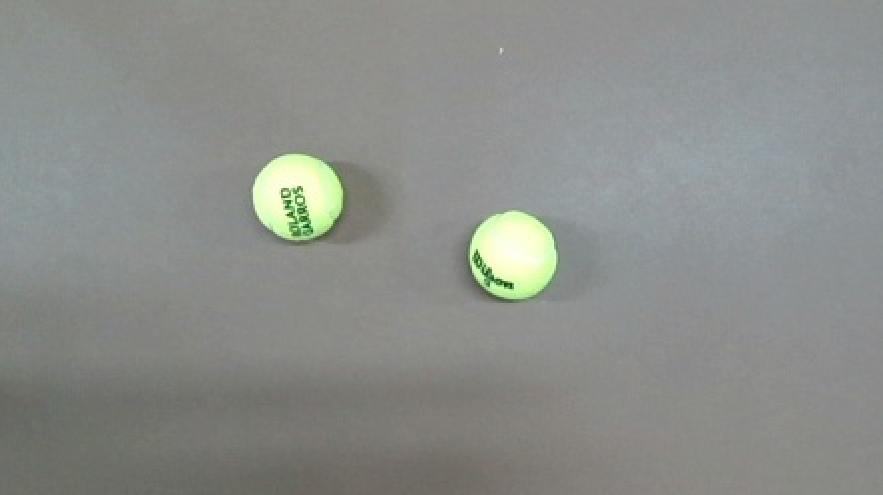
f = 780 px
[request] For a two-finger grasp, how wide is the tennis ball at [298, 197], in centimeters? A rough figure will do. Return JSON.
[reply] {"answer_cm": 7}
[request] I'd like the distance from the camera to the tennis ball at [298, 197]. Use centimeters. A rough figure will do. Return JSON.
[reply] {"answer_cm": 58}
